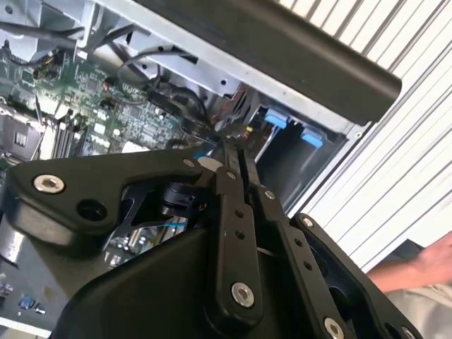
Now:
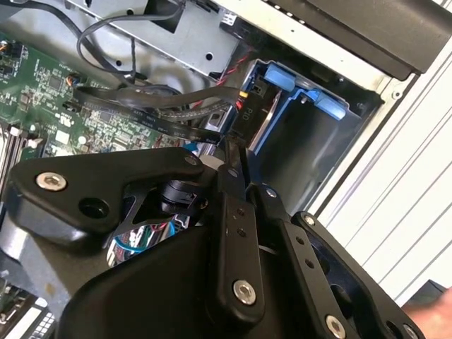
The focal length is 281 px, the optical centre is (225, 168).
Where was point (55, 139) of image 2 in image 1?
[94, 130]
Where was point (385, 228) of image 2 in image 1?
[367, 203]
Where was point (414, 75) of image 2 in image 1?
[370, 122]
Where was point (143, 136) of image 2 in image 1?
[167, 128]
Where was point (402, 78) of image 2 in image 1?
[362, 124]
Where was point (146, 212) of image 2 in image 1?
on the gripper
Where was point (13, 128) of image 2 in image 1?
[61, 123]
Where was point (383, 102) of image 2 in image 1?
[348, 139]
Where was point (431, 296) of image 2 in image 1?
[409, 251]
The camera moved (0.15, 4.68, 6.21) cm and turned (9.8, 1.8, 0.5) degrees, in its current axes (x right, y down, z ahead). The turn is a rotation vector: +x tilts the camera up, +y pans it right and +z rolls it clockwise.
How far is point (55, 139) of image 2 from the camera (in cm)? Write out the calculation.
In image 1: (94, 130)
Lens distortion: small
With the camera's turn undone = (94, 130) rotated by (-9.8, -1.8, -0.5) degrees = (84, 179)
Parallax in y = 179 − 139 = 40 px
Pixels from centre = 179 − 168 = 11 px
Depth = (focal length × move down − pixels from centre × move ahead) ÷ parallax = (281 × 4.68 − 11 × 6.21) ÷ 40 = (1315.08 − 68.31) ÷ 40 = 1246.77 ÷ 40 = 31.2 cm
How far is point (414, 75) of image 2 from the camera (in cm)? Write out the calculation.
In image 1: (370, 122)
Lens distortion: small
With the camera's turn undone = (370, 122) rotated by (-9.8, -1.8, -0.5) degrees = (357, 170)
Parallax in y = 170 − 75 = 95 px
Pixels from centre = 170 − 168 = 2 px
Depth = (focal length × move down − pixels from centre × move ahead) ÷ parallax = (281 × 4.68 − 2 × 6.21) ÷ 95 = (1315.08 − 12.42) ÷ 95 = 1302.66 ÷ 95 = 13.7 cm
